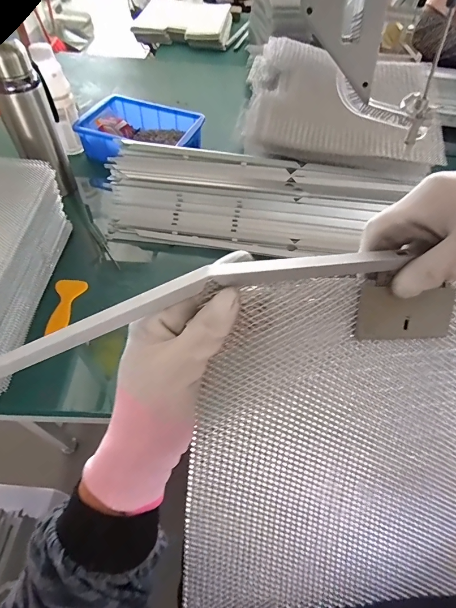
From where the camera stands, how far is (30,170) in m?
0.50

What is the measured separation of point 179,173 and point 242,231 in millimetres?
156

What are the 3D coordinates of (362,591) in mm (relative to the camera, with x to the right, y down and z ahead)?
(124, 266, 307)

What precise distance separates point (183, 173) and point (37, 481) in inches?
46.41

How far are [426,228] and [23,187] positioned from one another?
52.4cm

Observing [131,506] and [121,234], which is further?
[121,234]

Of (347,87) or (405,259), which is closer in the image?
(405,259)

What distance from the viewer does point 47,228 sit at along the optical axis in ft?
1.73

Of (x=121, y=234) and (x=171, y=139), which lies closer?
(x=121, y=234)

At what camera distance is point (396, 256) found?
0.23m

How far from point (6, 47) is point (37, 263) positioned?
1.051 feet

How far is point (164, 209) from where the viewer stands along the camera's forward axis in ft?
2.01

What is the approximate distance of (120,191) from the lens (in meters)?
0.61

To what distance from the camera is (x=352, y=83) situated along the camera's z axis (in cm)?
29.0

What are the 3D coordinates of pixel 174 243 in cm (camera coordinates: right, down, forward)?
(-9.7, -10.9, 59.8)

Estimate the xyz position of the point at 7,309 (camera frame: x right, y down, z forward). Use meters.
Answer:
(-0.283, 0.008, 0.424)

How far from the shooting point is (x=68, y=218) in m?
0.61

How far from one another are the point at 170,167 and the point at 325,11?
1.284 feet

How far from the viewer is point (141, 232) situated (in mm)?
598

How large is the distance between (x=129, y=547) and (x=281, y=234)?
506 mm

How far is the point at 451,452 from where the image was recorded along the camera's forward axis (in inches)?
13.54

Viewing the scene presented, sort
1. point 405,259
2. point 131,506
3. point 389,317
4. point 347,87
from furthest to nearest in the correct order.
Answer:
point 347,87 > point 389,317 > point 405,259 > point 131,506

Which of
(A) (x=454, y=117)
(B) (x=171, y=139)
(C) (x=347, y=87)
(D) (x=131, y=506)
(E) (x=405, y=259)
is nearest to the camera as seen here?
(D) (x=131, y=506)
